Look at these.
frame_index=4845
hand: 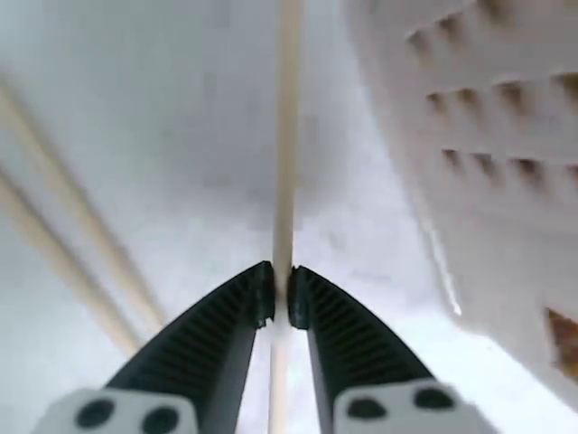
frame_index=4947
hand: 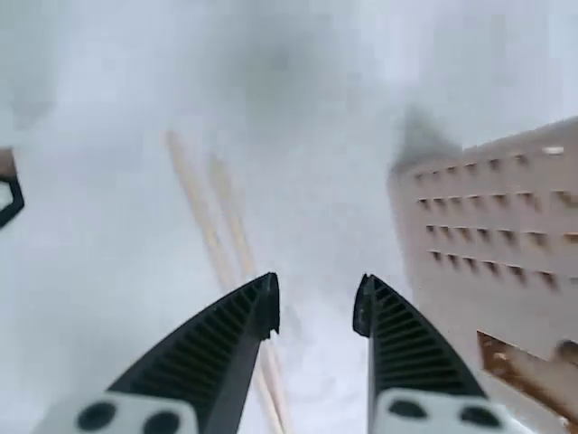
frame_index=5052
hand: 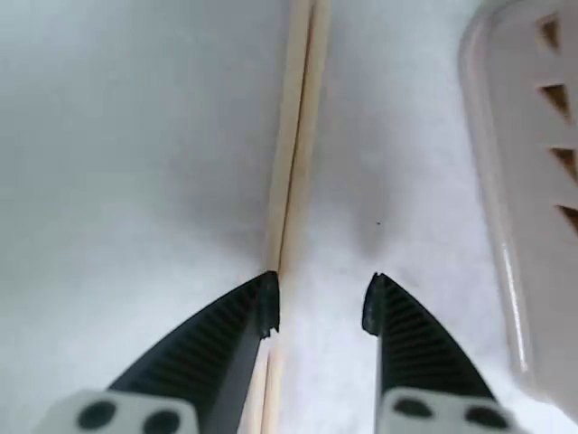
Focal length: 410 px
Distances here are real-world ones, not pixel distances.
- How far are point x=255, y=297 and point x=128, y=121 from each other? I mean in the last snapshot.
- 2.6 inches.
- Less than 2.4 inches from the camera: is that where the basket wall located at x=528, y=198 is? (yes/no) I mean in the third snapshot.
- No.
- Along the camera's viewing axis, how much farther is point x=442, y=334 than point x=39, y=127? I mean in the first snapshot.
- 1.4 inches.
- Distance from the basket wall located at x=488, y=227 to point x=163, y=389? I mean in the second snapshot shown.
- 6.2 inches.
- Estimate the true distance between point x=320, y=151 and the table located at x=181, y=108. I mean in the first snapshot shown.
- 1.9 inches.
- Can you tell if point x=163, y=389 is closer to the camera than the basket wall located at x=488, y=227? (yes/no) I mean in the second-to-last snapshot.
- Yes.
